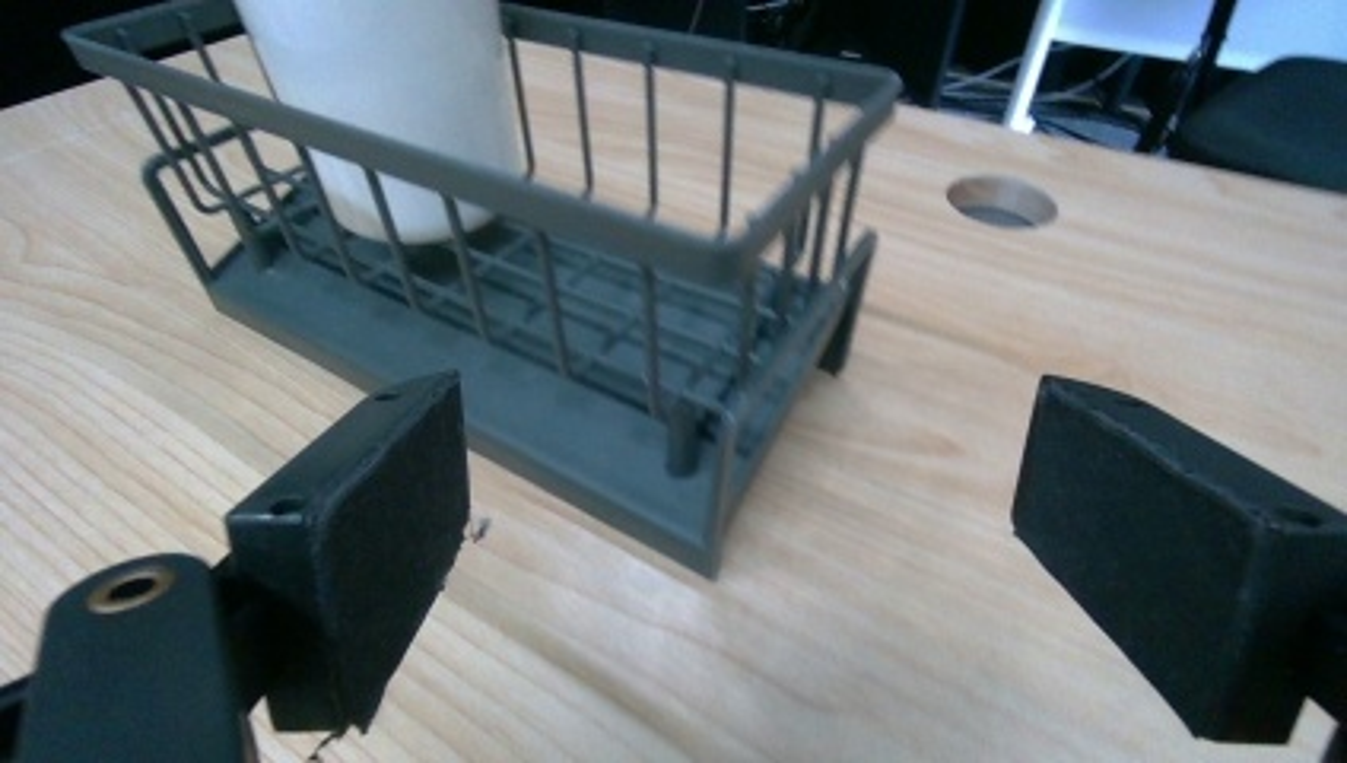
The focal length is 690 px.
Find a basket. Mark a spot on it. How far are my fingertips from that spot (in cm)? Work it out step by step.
Where the fingertips would meet: at (727, 421), depth ≈ 11.2 cm
Basket: at (582, 278), depth ≈ 22.7 cm
Ahead = object depth - fingertip depth = 22.7 - 11.2 = 11.5 cm
Right of the fingertips ≈ -3.8 cm
Down from the fingertips ≈ -4.0 cm
Total distance = √(ahead² + right² + down²) = √(11.5² + (-3.8)² + (-4.0)²) = 12.8 cm
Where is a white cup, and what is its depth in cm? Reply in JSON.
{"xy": [389, 65], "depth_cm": 18.1}
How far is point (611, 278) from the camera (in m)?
0.227
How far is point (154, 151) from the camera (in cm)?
38.2
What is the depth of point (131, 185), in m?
0.354
